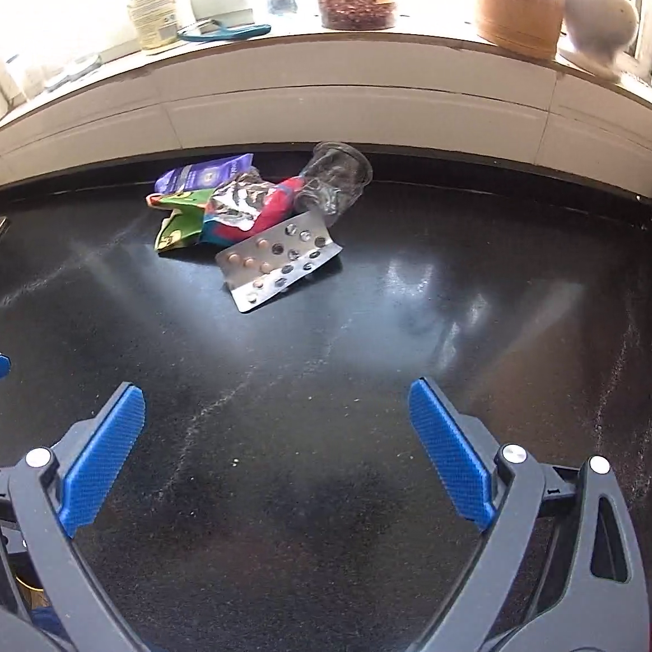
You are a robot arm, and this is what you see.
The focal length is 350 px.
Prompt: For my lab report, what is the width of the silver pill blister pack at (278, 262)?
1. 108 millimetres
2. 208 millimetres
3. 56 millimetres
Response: 3. 56 millimetres

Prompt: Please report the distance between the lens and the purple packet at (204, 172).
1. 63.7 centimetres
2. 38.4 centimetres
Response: 2. 38.4 centimetres

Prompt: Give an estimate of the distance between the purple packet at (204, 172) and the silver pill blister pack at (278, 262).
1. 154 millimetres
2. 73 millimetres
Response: 1. 154 millimetres

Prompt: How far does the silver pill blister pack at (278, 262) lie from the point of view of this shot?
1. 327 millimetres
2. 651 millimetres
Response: 1. 327 millimetres

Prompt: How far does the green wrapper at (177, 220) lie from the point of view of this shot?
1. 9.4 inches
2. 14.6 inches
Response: 2. 14.6 inches

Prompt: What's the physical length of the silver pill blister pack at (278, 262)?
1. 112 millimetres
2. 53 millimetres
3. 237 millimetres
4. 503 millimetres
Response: 1. 112 millimetres

